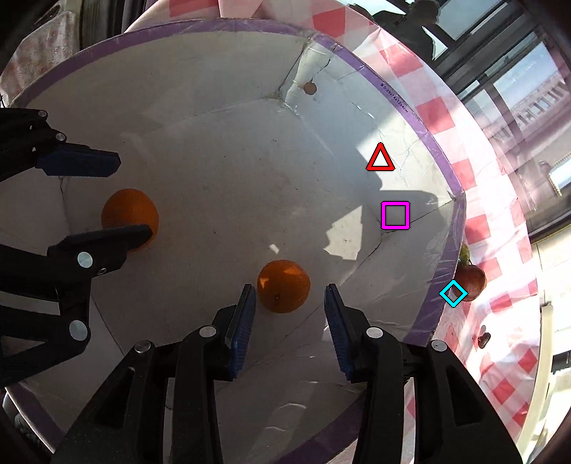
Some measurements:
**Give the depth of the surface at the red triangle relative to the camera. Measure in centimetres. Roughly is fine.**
approx. 22cm

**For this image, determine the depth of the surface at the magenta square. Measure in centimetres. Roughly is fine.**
approx. 23cm

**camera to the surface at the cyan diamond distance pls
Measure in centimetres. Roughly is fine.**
approx. 30cm

